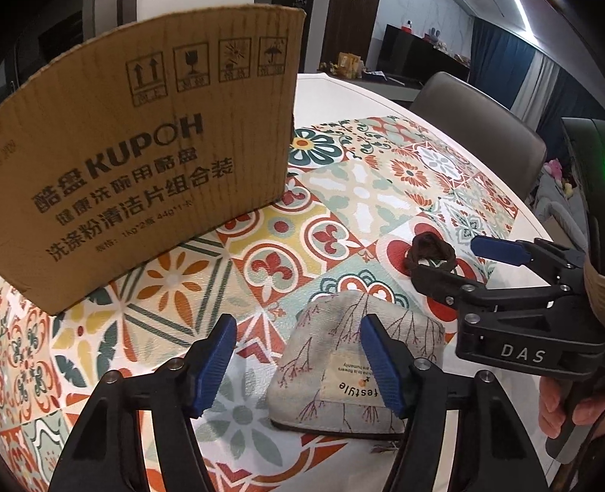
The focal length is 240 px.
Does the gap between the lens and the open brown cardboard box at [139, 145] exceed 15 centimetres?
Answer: No.
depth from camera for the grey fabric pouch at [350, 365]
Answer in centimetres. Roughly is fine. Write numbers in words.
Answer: Twelve centimetres.
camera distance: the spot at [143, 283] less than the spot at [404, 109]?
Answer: Yes.
